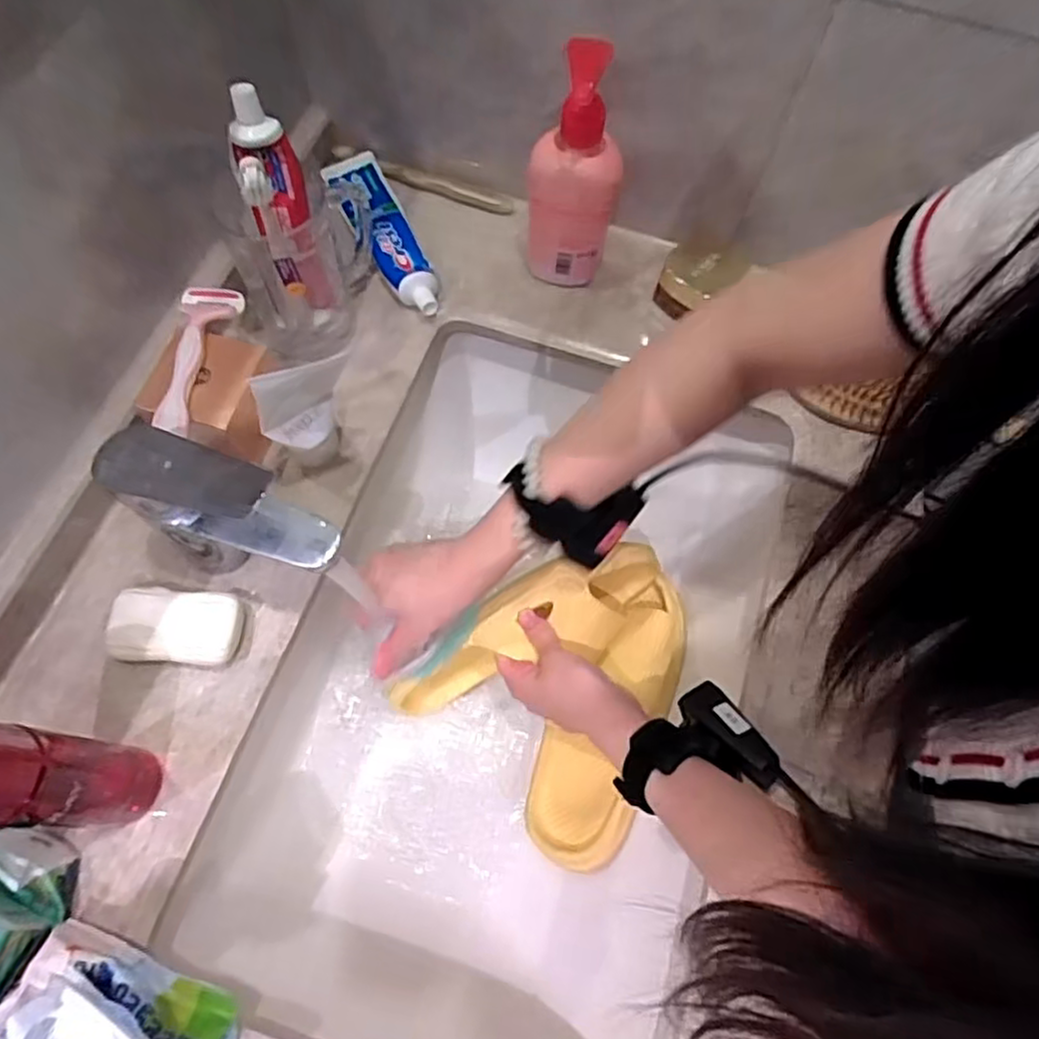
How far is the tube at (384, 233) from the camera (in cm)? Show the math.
Opposite edges: (344, 159), (427, 317)
Physical size ≈ 15.4 cm
Size in pixels = √((427 - 344)² + (317 - 159)²) = 178 px
Focal length ≈ 670 px
Distance from the camera = focal length × physical size / size in pixels = 670 × 15.4 / 178 = 58.0 cm
